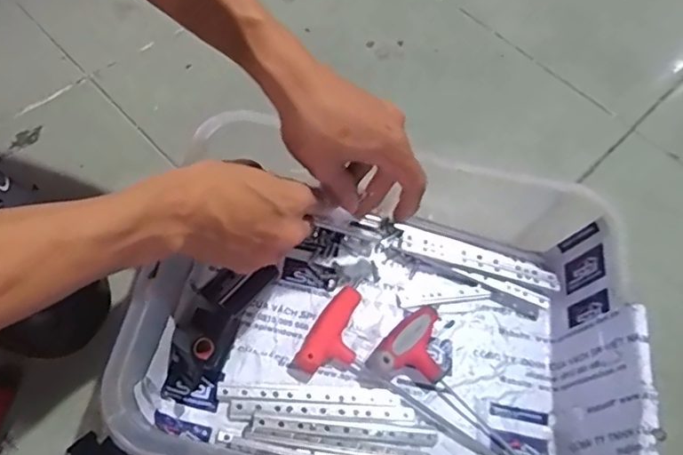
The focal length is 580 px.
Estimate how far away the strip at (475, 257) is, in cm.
50.0
